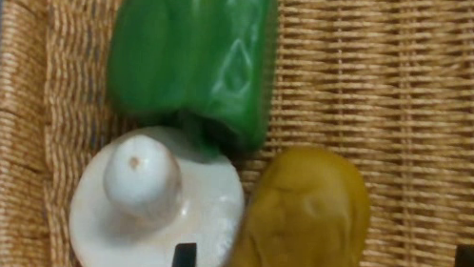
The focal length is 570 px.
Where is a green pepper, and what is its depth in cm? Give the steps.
Position in the image: (191, 59)
Opposite edges: (111, 40), (274, 53)
Apparent span = √((274 − 111)² + (53 − 40)²) = 164 px
Physical span ≈ 6.8 cm
Depth = focal length × physical span / apparent span = 570 × 6.8 / 164 = 23.6 cm
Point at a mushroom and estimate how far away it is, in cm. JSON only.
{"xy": [148, 195], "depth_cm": 20.0}
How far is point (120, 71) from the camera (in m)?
0.228
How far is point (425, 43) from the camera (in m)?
0.261
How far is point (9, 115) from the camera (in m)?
0.230
